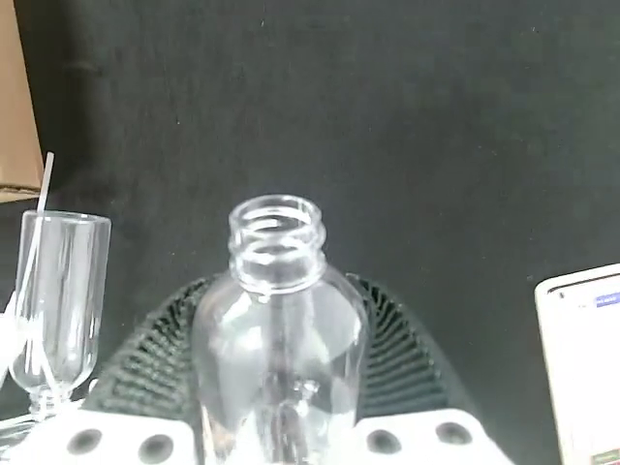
Q1. The surface at <459, 268> closer than 100 millimeters to the lens?
a) No
b) Yes
A1. a

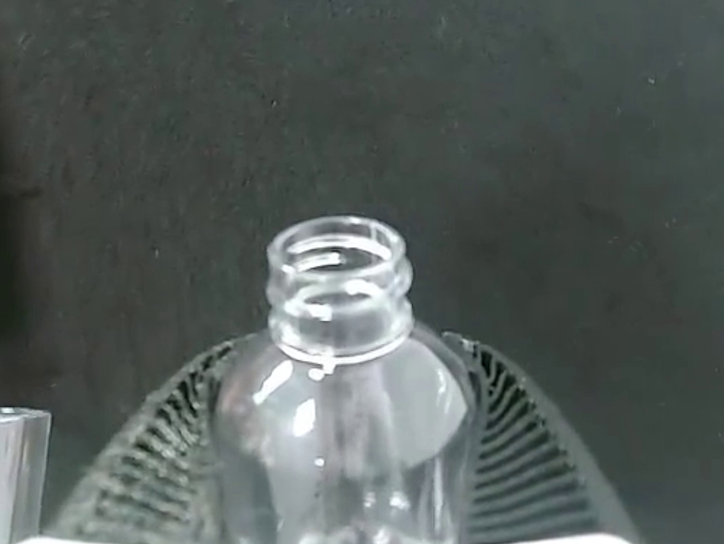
Q2. The surface at <611, 88> closer than 200 millimeters to the lens?
a) No
b) Yes
A2. a

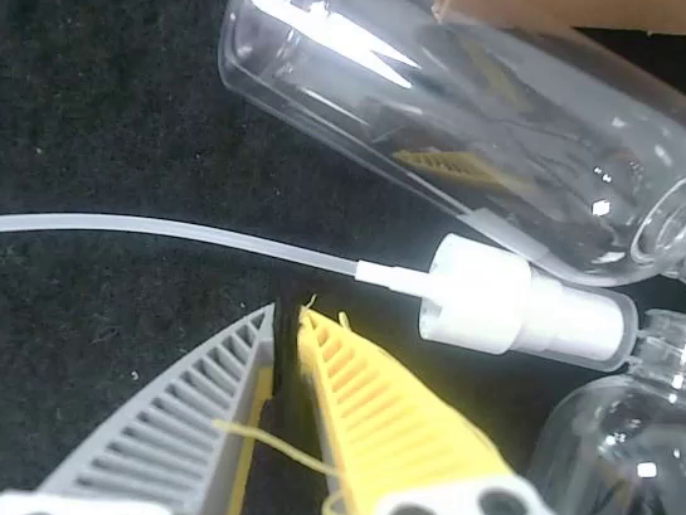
Q3. The surface at <504, 416> closer than 300 millimeters to the lens?
a) No
b) Yes
A3. b

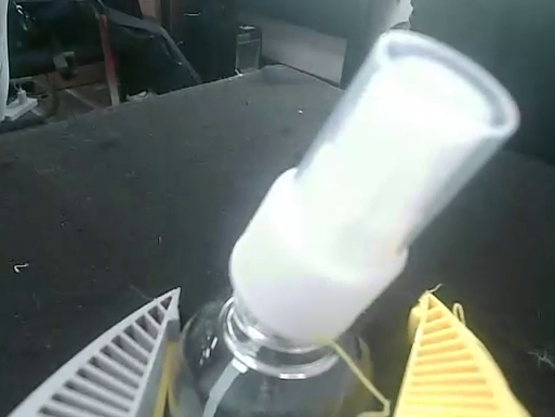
Q4. The surface at <34, 255> closer than 140 millimeters to the lens?
a) Yes
b) No
A4. b

